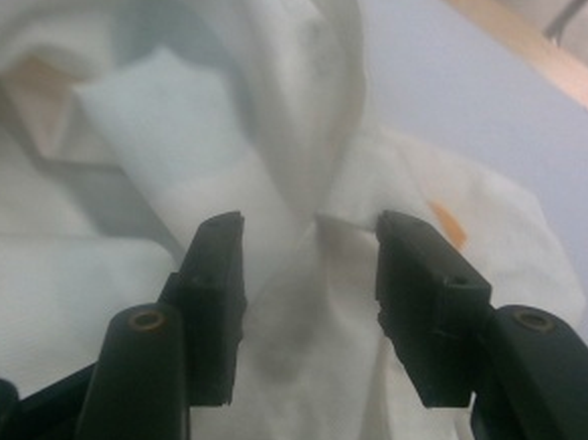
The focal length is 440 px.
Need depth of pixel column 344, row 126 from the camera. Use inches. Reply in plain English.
The camera is 6.0 inches from pixel column 344, row 126.

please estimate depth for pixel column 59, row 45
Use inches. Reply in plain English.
Maybe 6.6 inches.

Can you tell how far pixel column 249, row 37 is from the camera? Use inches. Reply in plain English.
5.9 inches.

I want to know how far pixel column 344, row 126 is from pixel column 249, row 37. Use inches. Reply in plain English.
Approximately 1.8 inches.

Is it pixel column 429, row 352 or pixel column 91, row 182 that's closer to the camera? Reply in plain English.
Pixel column 429, row 352 is closest.

